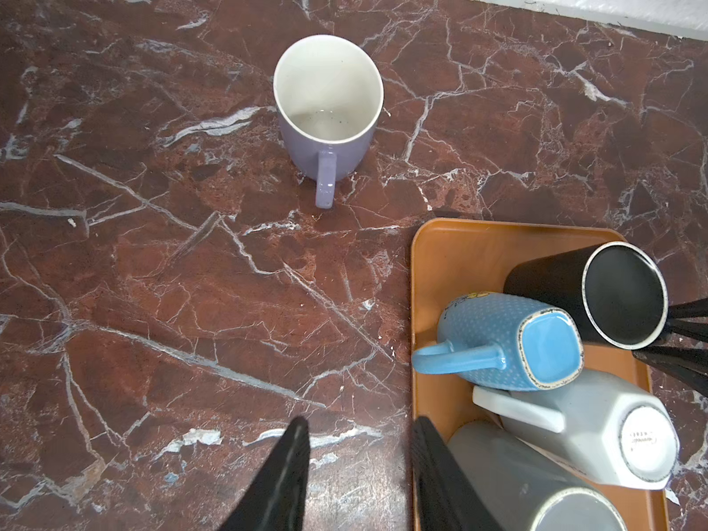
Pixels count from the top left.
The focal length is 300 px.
If the arms must not cross, with one working from the image's left and the other from its right, which object goes to the right arm, the lilac mug or the handle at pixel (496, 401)?
the handle

Which is nearer the right edge of the frame, the lilac mug or the handle?
the handle

Cropping slivers off the image's upper edge, which object is lost sooner, the handle or the lilac mug?
the lilac mug

Were the photo printed and hung upside down on a wall, which of the lilac mug or the handle would be seen nearer the ceiling?
the handle

